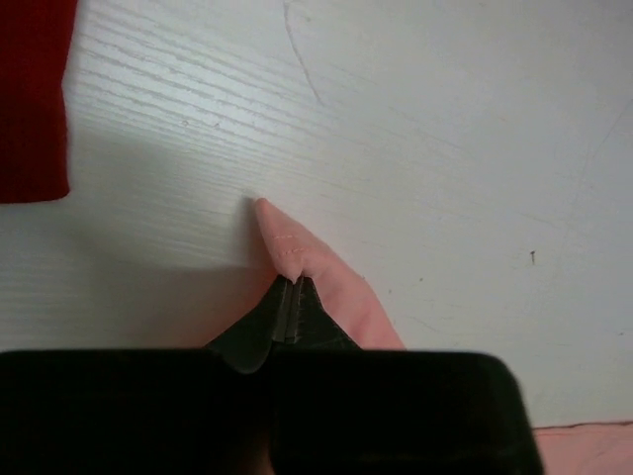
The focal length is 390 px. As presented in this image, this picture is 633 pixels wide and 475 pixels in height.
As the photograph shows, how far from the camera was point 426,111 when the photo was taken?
7.11 inches

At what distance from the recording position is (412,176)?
187mm

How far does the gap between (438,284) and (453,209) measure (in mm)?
42

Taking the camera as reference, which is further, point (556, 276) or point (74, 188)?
point (556, 276)

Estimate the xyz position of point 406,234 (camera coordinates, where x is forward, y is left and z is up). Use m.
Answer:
(0.194, -0.049, 0.004)

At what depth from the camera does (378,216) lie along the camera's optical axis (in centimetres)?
18.4

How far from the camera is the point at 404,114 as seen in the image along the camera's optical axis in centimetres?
17.6

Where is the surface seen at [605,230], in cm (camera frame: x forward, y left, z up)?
(26.6, -20.5, 0.8)

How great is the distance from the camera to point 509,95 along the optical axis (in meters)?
0.199

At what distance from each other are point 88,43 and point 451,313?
20.9 cm

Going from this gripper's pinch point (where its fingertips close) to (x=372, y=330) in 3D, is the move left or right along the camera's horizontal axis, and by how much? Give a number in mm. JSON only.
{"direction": "right", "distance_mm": 37}

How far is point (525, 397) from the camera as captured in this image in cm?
27.4

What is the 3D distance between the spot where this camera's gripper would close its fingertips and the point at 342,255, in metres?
0.039

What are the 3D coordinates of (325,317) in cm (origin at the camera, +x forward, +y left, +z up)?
(10.1, -0.4, -2.0)

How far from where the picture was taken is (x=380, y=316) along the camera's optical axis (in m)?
0.195

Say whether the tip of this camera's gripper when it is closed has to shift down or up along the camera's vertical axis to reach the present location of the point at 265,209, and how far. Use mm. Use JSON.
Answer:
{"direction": "up", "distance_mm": 29}

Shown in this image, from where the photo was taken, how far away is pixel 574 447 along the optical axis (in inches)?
12.67

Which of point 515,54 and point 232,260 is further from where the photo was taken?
point 515,54

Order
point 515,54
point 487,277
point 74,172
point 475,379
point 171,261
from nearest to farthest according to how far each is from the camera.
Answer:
point 475,379 → point 74,172 → point 171,261 → point 515,54 → point 487,277

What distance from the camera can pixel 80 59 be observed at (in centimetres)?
12.2

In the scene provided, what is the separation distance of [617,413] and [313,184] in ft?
1.202

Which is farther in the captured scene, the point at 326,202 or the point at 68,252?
the point at 326,202

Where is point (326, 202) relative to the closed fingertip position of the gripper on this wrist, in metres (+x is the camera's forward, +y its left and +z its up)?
(0.021, -0.013, 0.034)

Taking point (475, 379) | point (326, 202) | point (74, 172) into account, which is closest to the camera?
point (475, 379)

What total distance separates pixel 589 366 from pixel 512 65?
24.5cm

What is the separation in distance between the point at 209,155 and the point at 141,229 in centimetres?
3.7
